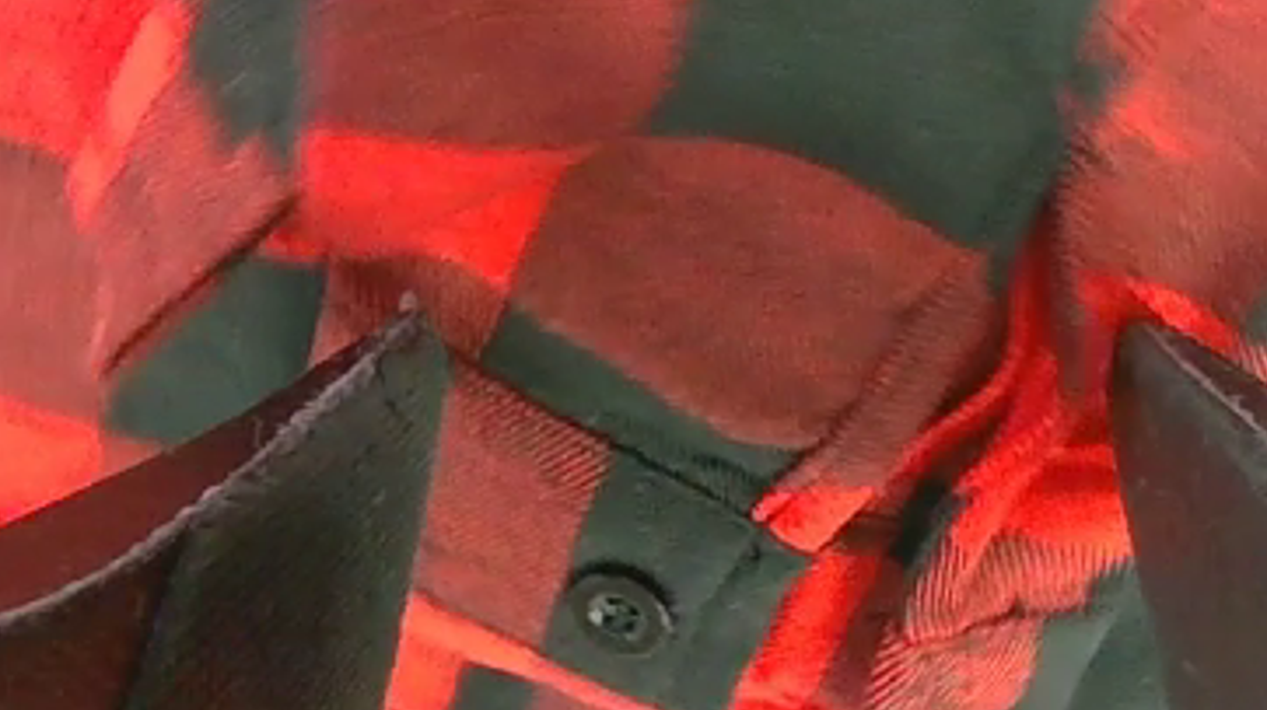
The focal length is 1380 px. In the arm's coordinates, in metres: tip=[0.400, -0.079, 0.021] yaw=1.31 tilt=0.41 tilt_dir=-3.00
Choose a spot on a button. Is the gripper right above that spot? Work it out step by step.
Button: at (621, 610)
Where the gripper would land: (791, 340)
Gap right in the picture: about -0.018 m
Gap up in the picture: about -0.033 m
Picture right, in the arm's axes = (cos(yaw), sin(yaw)) = (cos(1.31), sin(1.31)) = (0.258, 0.966)
Picture up, in the arm's axes = (-sin(yaw), cos(yaw)) = (-0.966, 0.258)
Move = gap right * picture right + gap up * picture up = -0.018 * (0.258, 0.966) + (-0.033) * (-0.966, 0.258) = (0.027, -0.026) m
New position = tip + move = (0.400, -0.079) + (0.027, -0.026) = (0.427, -0.105) m
Distance to move = sqrt(0.027^2 + (-0.026)^2) = 0.037 m
Lined up (within 0.02 m)? 0.037 >= 0.02, so no
